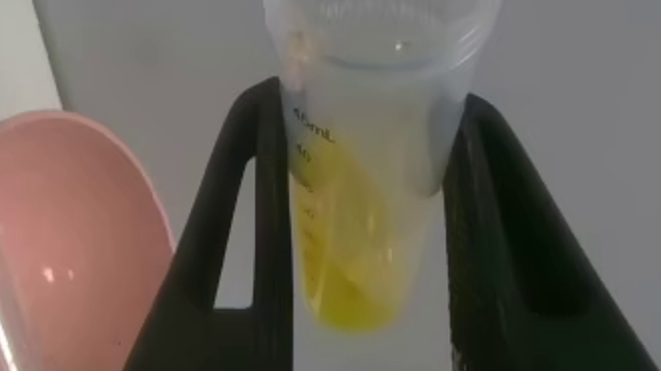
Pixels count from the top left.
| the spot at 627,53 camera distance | 27.7 centimeters |
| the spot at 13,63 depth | 30.4 centimeters |
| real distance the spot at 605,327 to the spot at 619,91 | 23.1 centimeters |
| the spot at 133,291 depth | 28.7 centimeters |
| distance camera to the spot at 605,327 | 8.0 centimeters |
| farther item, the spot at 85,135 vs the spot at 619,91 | the spot at 619,91 |
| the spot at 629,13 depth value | 27.1 centimeters |
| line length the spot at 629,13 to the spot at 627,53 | 1.7 centimeters |
